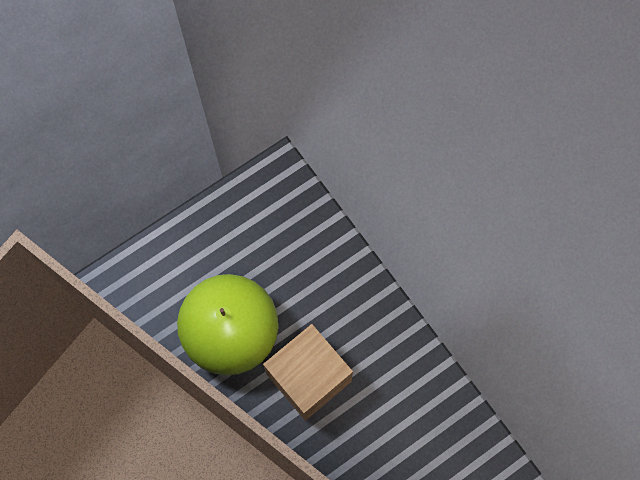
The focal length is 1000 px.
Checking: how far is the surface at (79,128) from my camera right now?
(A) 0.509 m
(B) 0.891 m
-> B
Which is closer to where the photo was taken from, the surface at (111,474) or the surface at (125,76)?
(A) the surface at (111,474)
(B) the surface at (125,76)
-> A
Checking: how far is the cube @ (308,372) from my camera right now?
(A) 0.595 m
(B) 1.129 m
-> A
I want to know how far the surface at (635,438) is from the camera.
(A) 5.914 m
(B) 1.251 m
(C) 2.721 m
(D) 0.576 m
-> B
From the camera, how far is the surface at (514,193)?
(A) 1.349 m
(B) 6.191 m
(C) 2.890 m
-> A
